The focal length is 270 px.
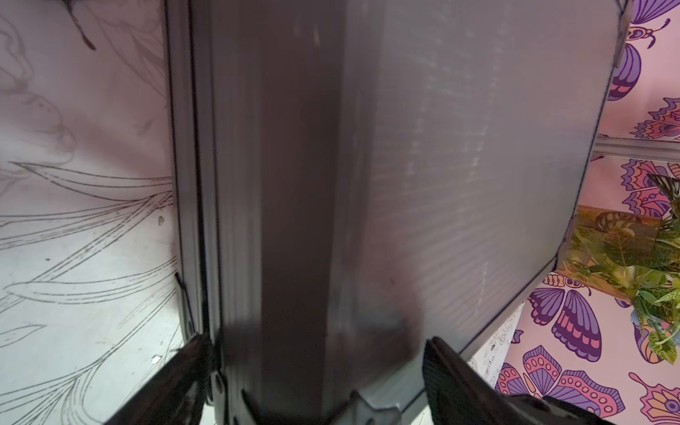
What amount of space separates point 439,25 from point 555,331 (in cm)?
90.1

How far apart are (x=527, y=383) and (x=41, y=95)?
3.241 feet

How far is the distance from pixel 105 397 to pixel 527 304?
90.8 cm

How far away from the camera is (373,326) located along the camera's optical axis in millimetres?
79

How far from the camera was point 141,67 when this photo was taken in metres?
0.103

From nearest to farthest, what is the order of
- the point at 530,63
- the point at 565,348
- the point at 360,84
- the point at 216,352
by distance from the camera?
the point at 360,84 < the point at 216,352 < the point at 530,63 < the point at 565,348

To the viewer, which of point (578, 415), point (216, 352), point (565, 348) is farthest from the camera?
point (565, 348)

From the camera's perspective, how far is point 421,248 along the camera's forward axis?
0.088 m

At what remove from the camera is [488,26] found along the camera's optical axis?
0.082m

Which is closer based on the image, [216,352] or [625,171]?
[216,352]

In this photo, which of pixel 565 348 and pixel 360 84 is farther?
pixel 565 348

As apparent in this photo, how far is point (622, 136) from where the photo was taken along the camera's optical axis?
69.5 centimetres

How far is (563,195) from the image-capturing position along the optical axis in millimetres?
225

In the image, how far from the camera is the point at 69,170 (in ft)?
0.318

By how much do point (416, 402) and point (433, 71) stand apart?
0.116 m

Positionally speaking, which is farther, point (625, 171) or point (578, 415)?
point (625, 171)

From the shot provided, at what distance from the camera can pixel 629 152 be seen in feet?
2.327

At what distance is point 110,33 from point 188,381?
0.118 m

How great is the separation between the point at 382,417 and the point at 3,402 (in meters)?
0.150

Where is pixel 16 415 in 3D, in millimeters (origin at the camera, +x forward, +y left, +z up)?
(107, 134, -79)

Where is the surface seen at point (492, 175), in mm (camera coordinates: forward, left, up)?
(114, -61, 14)

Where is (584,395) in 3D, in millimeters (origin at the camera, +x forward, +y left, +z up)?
(686, -554, -388)

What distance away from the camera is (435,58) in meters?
0.068
